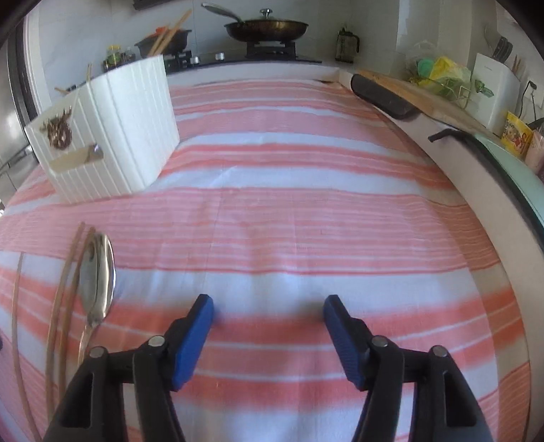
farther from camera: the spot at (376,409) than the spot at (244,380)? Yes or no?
no
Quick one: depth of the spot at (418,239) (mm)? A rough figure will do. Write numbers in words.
one hundred forty-seven millimetres
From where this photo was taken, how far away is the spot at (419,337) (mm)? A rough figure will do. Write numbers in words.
ninety-seven millimetres
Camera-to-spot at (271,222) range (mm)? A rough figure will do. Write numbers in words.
one hundred fifty-nine millimetres
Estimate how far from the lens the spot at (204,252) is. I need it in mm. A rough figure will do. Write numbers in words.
one hundred forty-one millimetres
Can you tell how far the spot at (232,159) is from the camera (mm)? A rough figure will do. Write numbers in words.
two hundred seventeen millimetres
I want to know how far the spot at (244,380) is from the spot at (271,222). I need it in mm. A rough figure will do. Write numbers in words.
one hundred seven millimetres
